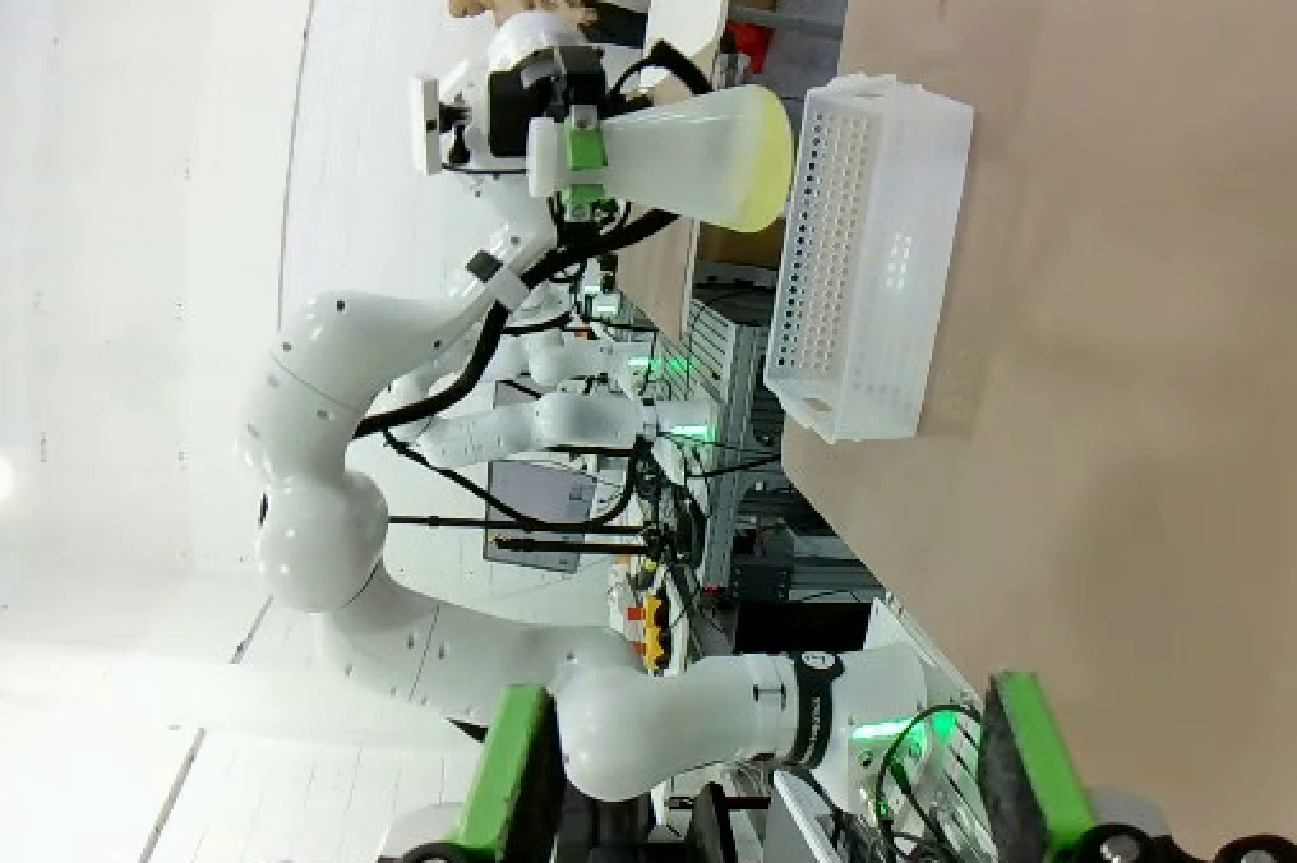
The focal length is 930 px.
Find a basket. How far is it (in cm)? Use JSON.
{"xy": [866, 259], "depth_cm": 67.0}
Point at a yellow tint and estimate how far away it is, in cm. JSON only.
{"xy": [762, 159], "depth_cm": 60.7}
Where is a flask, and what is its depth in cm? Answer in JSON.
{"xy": [688, 159], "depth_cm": 60.3}
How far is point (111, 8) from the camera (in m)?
3.018
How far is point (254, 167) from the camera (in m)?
3.441
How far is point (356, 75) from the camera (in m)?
3.440
